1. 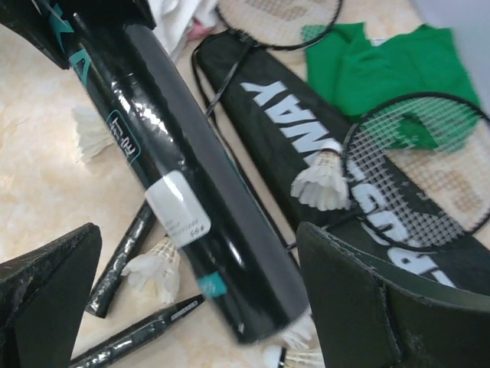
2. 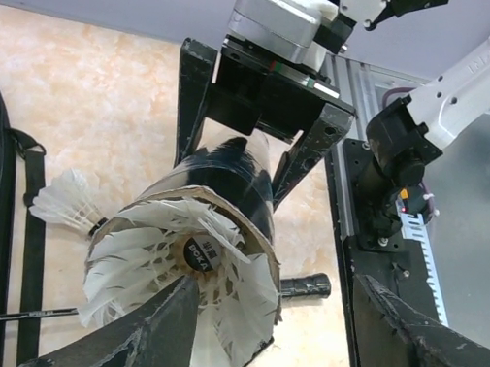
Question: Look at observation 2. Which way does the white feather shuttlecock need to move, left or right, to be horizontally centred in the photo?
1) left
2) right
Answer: 2

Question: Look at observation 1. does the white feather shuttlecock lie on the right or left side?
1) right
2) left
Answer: 2

